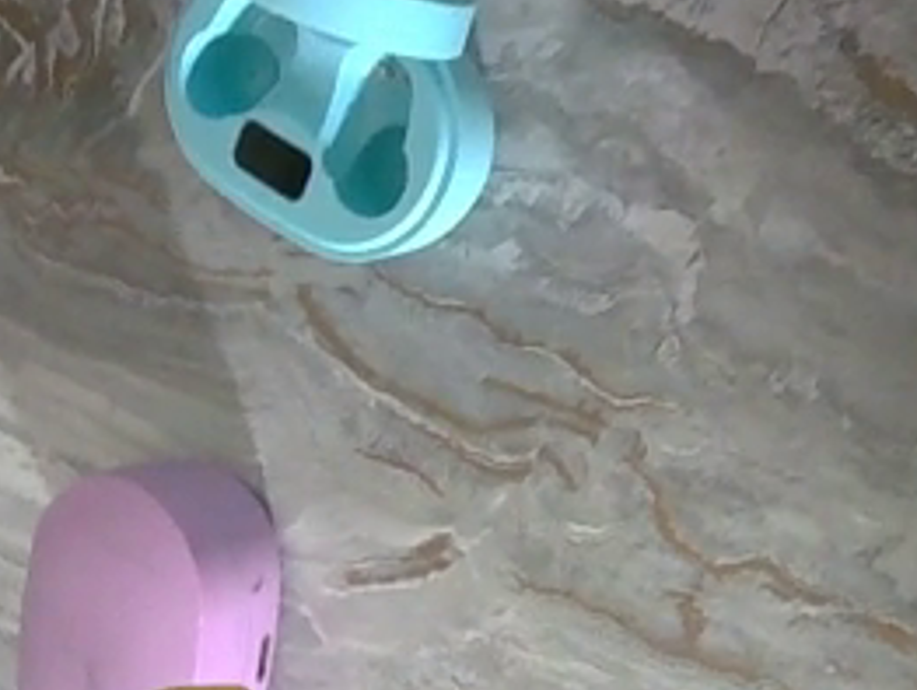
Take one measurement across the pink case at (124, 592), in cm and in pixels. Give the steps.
Real size: about 4.3 cm
Edges: (26, 603), (277, 575)
Size in pixels = sqrt((277 - 26)^2 + (603 - 575)^2) = 253 px
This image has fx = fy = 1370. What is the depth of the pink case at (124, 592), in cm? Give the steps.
Depth = focal length * real size / size in pixels = 1370 * 4.3 / 253 = 23.3 cm
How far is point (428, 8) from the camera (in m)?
0.18
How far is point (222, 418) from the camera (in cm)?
24.5
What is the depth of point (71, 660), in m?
0.23
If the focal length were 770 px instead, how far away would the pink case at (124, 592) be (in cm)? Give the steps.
Depth = focal length * real size / size in pixels = 770 * 4.3 / 253 = 13.1 cm
